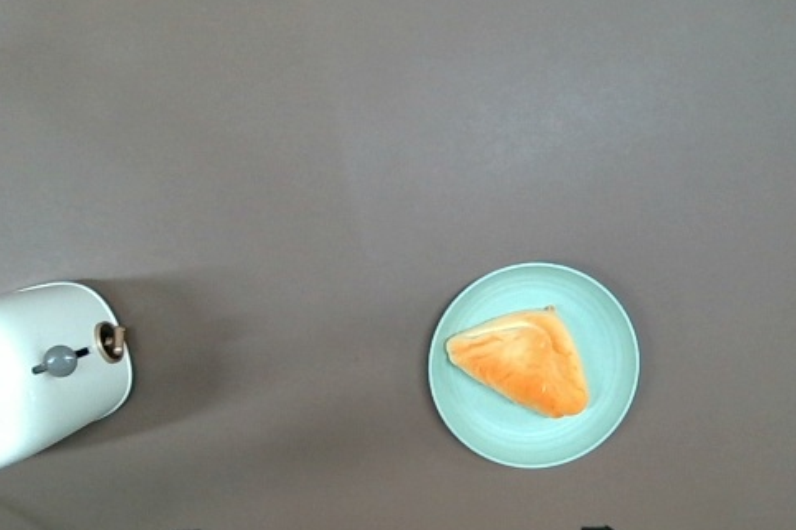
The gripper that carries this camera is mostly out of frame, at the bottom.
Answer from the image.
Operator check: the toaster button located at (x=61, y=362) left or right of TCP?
Left
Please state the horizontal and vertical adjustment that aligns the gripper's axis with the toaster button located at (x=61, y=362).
Left by 27.5 cm; down by 3.0 cm
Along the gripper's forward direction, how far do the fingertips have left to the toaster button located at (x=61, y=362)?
31.5 cm
